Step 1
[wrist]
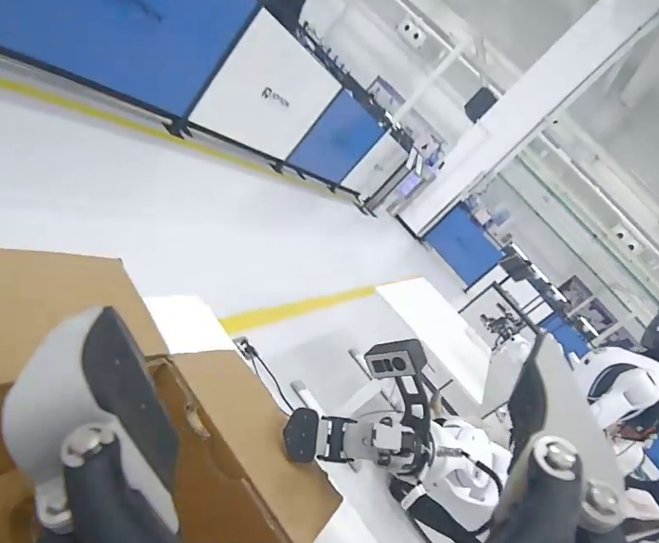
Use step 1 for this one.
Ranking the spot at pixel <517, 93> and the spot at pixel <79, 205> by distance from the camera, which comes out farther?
The spot at pixel <517, 93>.

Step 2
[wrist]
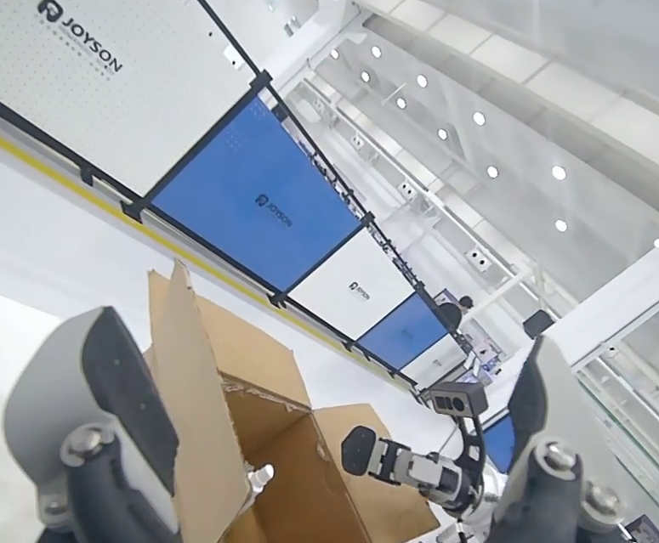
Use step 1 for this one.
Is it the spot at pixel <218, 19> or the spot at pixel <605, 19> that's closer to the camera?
The spot at pixel <218, 19>.

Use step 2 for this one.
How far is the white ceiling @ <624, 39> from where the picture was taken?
7.08 metres.

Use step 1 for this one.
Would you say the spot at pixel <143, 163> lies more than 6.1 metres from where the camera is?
Nope.

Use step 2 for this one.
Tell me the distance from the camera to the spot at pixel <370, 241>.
3.80 metres.

